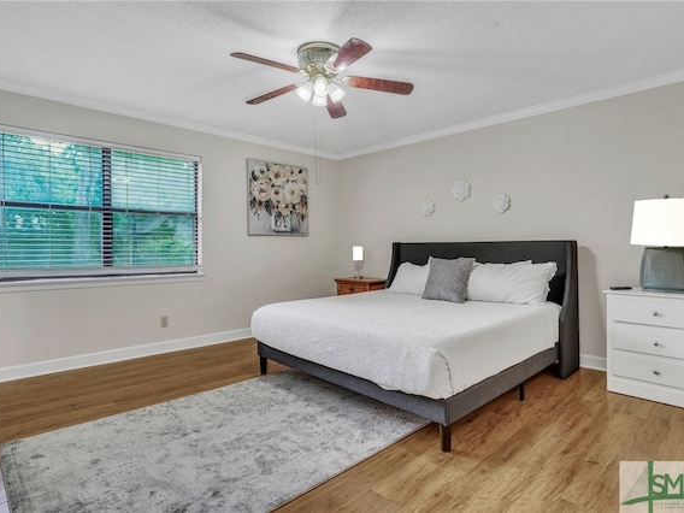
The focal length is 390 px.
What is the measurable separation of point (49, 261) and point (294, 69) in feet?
9.30

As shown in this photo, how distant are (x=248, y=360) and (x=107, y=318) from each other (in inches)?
55.4

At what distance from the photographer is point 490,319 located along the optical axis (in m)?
2.60

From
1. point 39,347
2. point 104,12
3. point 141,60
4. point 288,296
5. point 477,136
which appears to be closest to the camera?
point 104,12

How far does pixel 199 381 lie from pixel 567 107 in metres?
4.12

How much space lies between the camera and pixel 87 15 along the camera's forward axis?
2338mm

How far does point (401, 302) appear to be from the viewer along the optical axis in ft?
11.5

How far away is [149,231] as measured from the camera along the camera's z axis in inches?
165

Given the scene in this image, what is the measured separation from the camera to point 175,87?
3391 millimetres

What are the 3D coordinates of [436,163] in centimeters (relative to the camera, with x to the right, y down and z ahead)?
(114, -112, 464)

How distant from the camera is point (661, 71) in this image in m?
2.93

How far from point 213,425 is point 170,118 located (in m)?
3.23

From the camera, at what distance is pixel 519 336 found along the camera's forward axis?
262 centimetres

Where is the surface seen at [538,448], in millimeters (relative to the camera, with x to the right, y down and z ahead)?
(1087, 1060, 2114)

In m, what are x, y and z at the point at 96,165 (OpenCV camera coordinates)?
(-2.34, -0.87, 3.84)

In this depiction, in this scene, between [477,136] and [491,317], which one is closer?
[491,317]

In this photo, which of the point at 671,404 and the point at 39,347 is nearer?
the point at 671,404

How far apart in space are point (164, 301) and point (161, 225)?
32.0 inches

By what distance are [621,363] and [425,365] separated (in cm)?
188

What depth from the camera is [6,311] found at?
3363 mm

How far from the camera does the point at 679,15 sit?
7.21 feet

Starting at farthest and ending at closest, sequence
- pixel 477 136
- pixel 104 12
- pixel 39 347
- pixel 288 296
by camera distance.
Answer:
pixel 288 296
pixel 477 136
pixel 39 347
pixel 104 12
